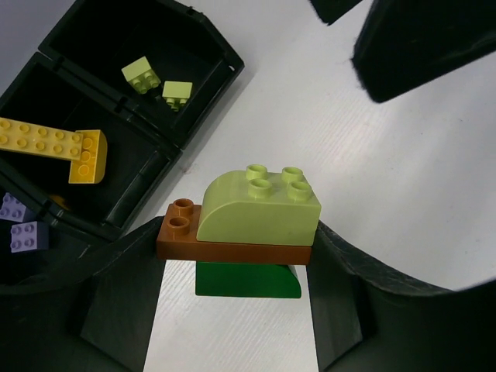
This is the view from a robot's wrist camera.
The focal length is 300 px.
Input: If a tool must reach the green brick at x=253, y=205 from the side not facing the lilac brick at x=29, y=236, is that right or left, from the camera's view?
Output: right
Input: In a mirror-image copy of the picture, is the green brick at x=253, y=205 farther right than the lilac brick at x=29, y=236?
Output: no
